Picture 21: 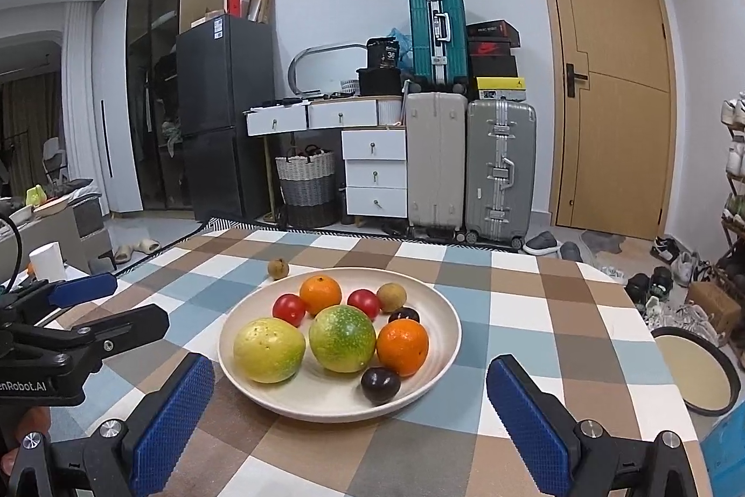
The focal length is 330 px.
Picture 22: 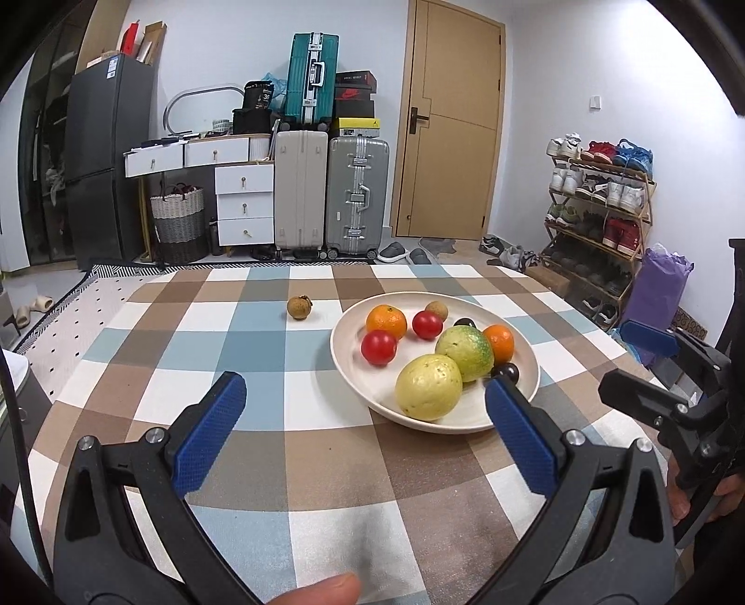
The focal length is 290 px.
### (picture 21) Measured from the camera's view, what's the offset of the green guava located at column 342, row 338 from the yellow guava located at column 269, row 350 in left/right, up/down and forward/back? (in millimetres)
right 48 mm, up 8 mm, forward 7 mm

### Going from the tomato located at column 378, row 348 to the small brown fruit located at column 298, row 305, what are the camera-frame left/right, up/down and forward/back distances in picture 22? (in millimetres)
left 84 mm, up 33 mm, forward 65 mm

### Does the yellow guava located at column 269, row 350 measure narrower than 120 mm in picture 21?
yes

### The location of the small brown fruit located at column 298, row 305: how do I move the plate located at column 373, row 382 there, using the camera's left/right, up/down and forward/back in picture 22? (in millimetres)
left 79 mm, up 62 mm, forward 73 mm

